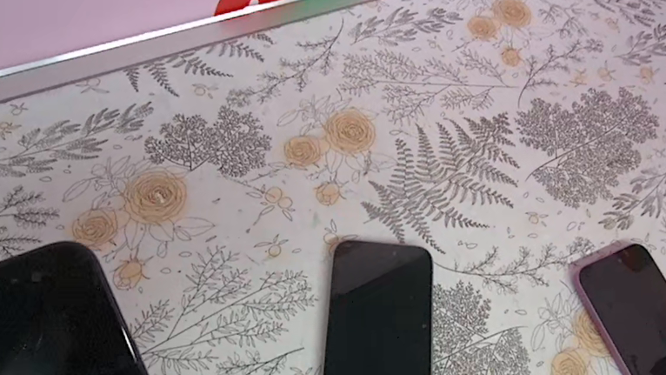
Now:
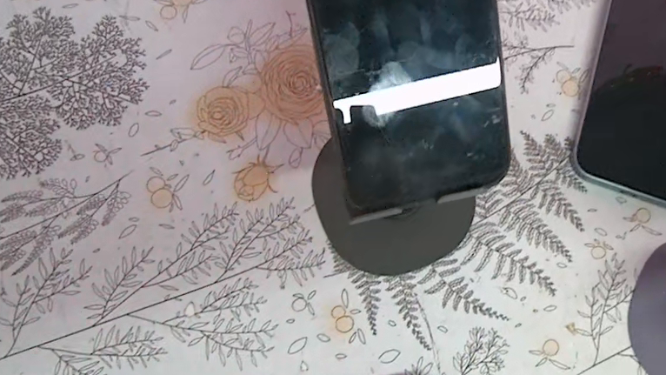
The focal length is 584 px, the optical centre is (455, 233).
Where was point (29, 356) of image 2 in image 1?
out of view
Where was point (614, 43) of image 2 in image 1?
[337, 339]
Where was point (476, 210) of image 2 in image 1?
out of view
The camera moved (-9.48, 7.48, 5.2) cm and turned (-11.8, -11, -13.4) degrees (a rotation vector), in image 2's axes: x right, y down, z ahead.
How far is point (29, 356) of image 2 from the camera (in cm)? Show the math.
Same point in image 1: out of view, so can't triangulate
Estimated depth: about 26.4 cm
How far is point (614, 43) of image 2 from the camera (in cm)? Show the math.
Same point in image 1: (337, 339)
Lens distortion: small, but non-square pixels can throw off triangulation
Estimated depth: about 32.6 cm
